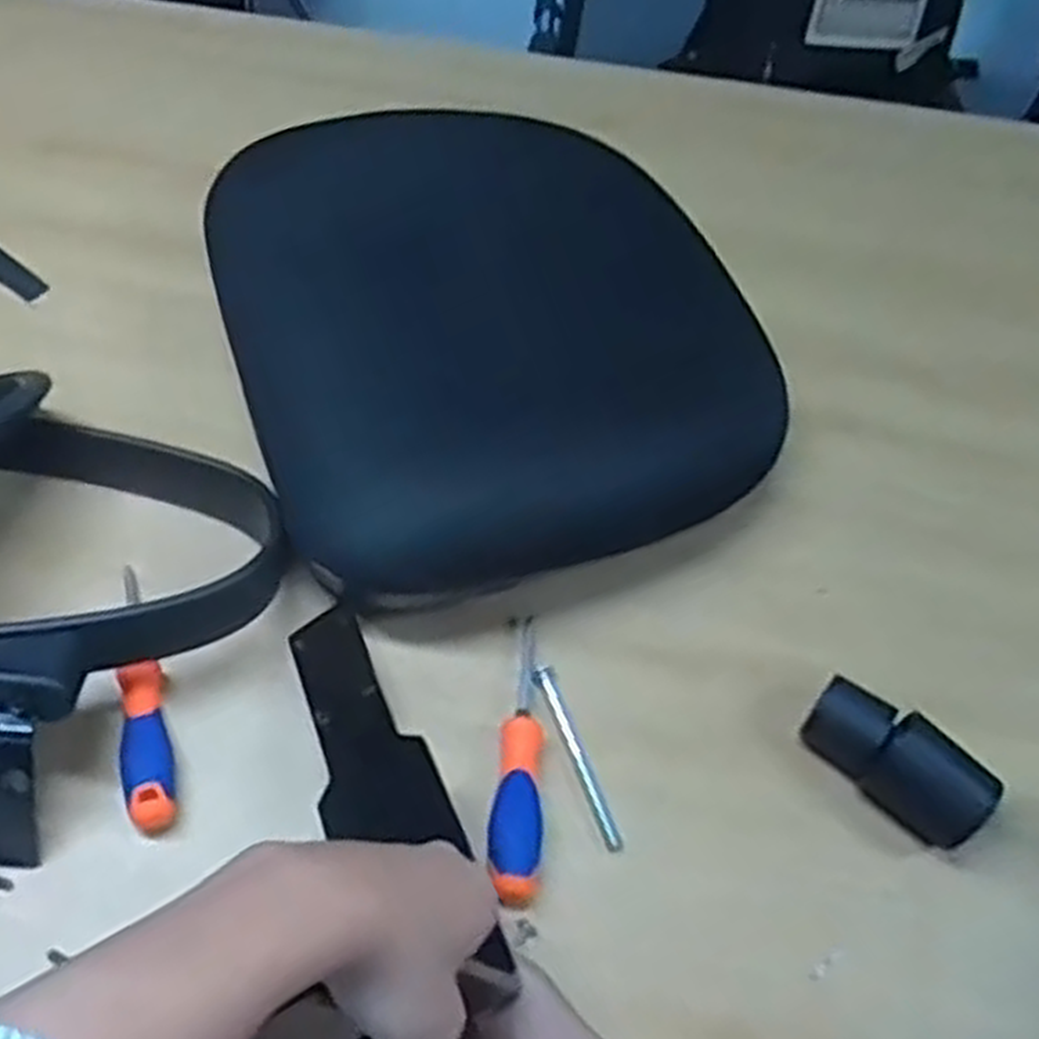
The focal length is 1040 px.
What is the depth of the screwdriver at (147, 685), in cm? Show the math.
Opposite edges: (130, 566), (154, 837)
Actual span parallel to the image plane: about 17.5 cm
Apparent span = sqrt((154 - 130)^2 + (837 - 566)^2) = 272 px
Depth = focal length * actual span / apparent span = 1040 * 17.5 / 272 = 66.9 cm
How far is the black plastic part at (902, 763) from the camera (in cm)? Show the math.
Opposite edges: (822, 689), (984, 826)
Actual span parallel to the image plane: about 13.3 cm
Apparent span = sqrt((984 - 822)^2 + (826 - 689)^2) = 212 px
Depth = focal length * actual span / apparent span = 1040 * 13.3 / 212 = 65.2 cm
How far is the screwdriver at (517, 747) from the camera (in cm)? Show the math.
Opposite edges: (517, 623), (516, 908)
Actual span parallel to the image plane: about 18.0 cm
Apparent span = sqrt((517 - 516)^2 + (908 - 623)^2) = 285 px
Depth = focal length * actual span / apparent span = 1040 * 18.0 / 285 = 65.7 cm
